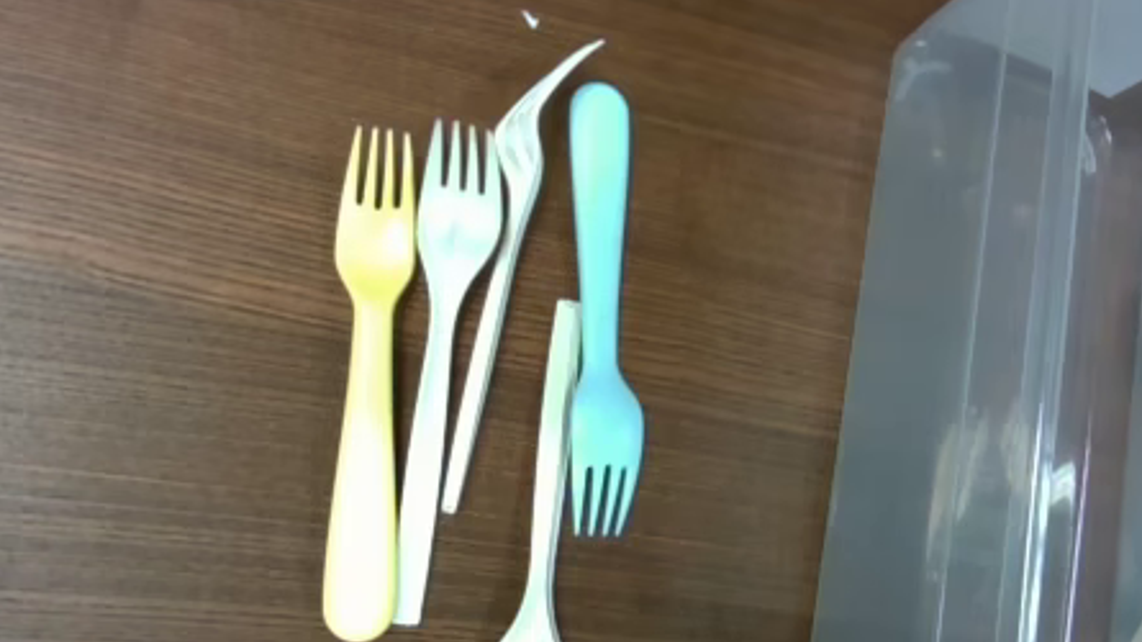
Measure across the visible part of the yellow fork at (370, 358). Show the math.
Actual size ~ 15.9 cm
Edge pixels: (360, 641), (379, 148)
Apparent size = sqrt((379 - 360)**2 + (641 - 148)**2) = 493 px
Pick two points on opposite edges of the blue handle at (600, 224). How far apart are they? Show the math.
Actual size ~ 10.1 cm
Edge pixels: (600, 83), (600, 365)
Apparent size = 365 - 83 = 282 px
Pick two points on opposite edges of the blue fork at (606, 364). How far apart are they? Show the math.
Actual size ~ 15.7 cm
Edge pixels: (606, 86), (606, 535)
Apparent size = 535 - 86 = 449 px
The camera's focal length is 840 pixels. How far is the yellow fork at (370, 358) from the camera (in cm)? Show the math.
Distance from the camera = focal length * actual size / apparent size = 840 * 15.9 / 493 = 27.1 cm
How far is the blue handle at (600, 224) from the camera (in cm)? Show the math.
Distance from the camera = focal length * actual size / apparent size = 840 * 10.1 / 282 = 30.1 cm
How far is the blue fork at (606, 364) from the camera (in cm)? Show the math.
Distance from the camera = focal length * actual size / apparent size = 840 * 15.7 / 449 = 29.4 cm
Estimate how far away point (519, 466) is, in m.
0.276
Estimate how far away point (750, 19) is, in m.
0.322
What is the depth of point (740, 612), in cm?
29.1
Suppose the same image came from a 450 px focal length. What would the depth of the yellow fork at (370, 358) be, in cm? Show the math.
Distance from the camera = focal length * actual size / apparent size = 450 * 15.9 / 493 = 14.5 cm
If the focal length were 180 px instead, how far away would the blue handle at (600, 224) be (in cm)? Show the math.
Distance from the camera = focal length * actual size / apparent size = 180 * 10.1 / 282 = 6.4 cm
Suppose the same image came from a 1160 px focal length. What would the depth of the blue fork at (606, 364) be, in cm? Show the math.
Distance from the camera = focal length * actual size / apparent size = 1160 * 15.7 / 449 = 40.6 cm
